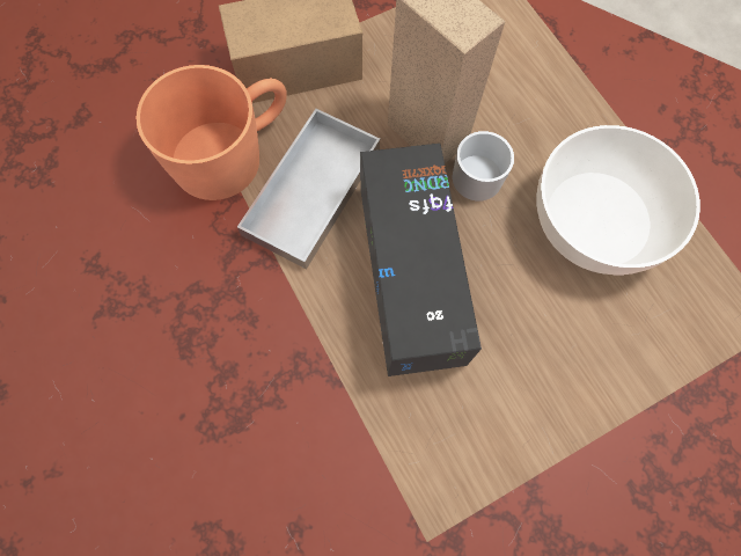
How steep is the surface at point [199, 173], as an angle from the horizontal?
87 deg

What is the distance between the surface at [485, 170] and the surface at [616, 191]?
11.0 cm

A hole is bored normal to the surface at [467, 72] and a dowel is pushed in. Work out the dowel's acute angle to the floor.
0 deg

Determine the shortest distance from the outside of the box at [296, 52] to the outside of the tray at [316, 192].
3.1 cm

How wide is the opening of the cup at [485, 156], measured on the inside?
4.2 cm

